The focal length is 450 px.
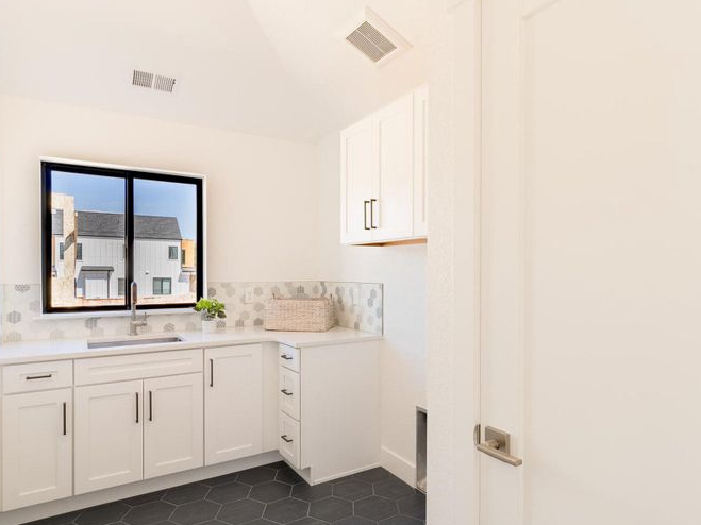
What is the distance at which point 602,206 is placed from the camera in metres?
0.84

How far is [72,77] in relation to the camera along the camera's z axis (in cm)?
293

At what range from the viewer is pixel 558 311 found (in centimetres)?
91

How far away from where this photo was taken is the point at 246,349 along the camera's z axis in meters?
3.12

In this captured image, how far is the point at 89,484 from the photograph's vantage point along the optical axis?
2.57m

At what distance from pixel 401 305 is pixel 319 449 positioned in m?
1.09

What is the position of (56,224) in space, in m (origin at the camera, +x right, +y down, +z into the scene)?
(-1.94, -0.25, 3.03)

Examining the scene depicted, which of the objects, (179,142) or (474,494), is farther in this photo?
(179,142)

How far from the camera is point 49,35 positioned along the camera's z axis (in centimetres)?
269

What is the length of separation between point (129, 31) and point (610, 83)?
2821mm

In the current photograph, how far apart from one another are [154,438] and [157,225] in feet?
4.94

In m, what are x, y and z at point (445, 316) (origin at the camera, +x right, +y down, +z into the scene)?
(0.26, 0.15, 1.21)

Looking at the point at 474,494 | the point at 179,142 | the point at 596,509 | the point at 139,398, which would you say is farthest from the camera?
the point at 179,142

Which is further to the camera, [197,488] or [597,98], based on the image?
[197,488]

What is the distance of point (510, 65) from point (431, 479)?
1.09 meters

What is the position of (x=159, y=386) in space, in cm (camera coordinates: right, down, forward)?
(-119, 77, 280)

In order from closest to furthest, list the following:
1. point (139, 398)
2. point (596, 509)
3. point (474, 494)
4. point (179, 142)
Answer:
point (596, 509) < point (474, 494) < point (139, 398) < point (179, 142)

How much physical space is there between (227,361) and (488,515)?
2328mm

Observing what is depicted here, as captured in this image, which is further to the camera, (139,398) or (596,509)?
(139,398)

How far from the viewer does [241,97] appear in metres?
3.40

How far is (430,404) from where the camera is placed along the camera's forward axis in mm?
1279

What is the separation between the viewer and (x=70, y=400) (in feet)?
8.36

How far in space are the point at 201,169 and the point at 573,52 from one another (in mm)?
3161
